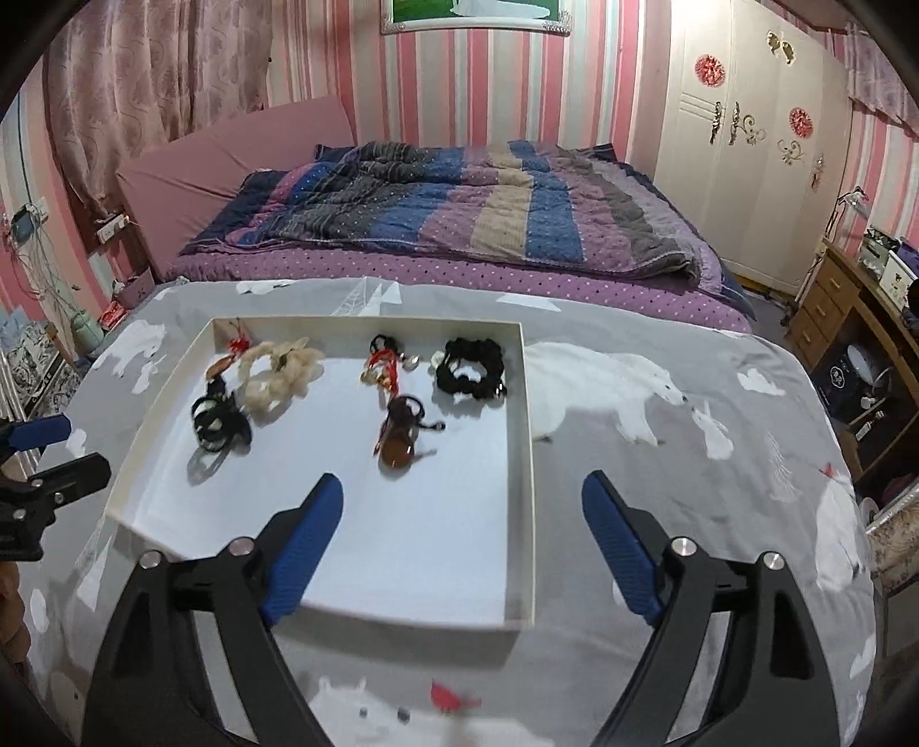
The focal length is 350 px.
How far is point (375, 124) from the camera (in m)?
2.256
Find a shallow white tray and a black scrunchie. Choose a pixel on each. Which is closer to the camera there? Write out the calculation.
Shallow white tray: pixel (432, 543), depth ~ 21.0 cm
Black scrunchie: pixel (480, 351), depth ~ 30.6 cm
Comparison: 21.0 < 30.6
Closer to the camera: shallow white tray
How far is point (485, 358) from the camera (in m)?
0.301
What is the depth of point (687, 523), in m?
0.209
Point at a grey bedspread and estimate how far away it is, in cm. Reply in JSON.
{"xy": [738, 465], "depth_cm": 23.4}
